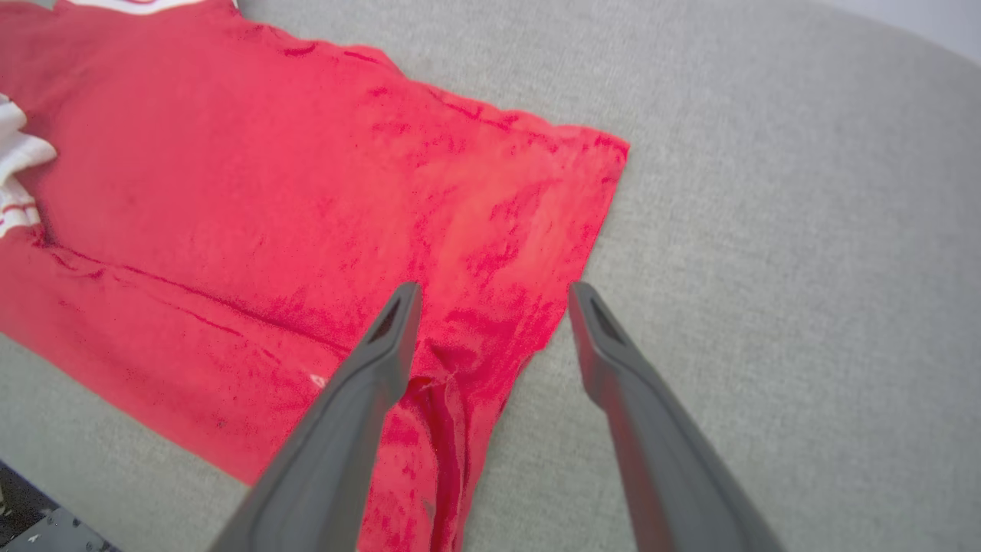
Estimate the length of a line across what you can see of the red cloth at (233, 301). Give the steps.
True size ≈ 23.7 cm
Edge pixels: (181, 445), (327, 42)
Size in the image = √((327 − 181)² + (445 − 42)²) = 429 px
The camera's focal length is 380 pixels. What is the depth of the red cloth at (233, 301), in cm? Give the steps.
Distance from the camera = focal length × true size / size in the image = 380 × 23.7 / 429 = 21.0 cm
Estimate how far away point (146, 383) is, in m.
0.176
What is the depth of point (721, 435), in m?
0.166
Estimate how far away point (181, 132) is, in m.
0.223
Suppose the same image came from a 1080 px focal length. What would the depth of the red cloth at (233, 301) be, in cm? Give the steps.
Distance from the camera = focal length × true size / size in the image = 1080 × 23.7 / 429 = 59.7 cm
